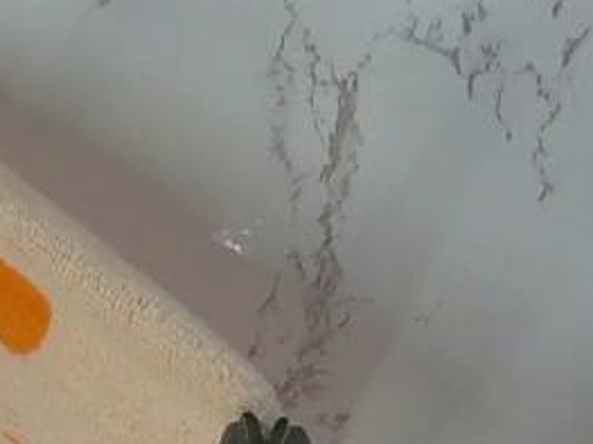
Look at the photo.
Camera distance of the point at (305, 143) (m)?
0.226 m
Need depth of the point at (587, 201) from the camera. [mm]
207 mm
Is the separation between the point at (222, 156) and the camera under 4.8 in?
no
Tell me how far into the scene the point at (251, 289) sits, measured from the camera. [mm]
225 mm
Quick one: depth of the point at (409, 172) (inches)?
8.6 in
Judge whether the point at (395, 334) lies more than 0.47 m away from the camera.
no
